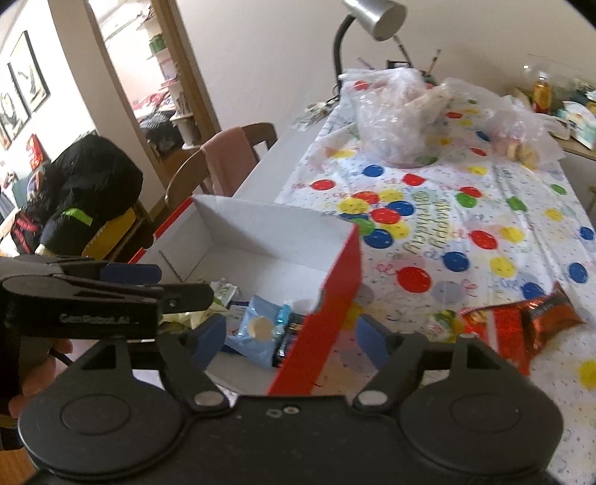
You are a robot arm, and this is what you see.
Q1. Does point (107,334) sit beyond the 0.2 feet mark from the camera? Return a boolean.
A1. True

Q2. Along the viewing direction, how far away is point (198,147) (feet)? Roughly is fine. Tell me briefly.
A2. Estimated at 9 feet.

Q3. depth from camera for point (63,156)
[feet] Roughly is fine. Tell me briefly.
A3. Close to 4 feet.

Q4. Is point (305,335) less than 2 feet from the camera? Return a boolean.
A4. True

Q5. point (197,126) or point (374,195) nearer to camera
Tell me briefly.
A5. Point (374,195) is closer to the camera.

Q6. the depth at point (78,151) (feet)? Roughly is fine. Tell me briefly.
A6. It's about 4 feet away.

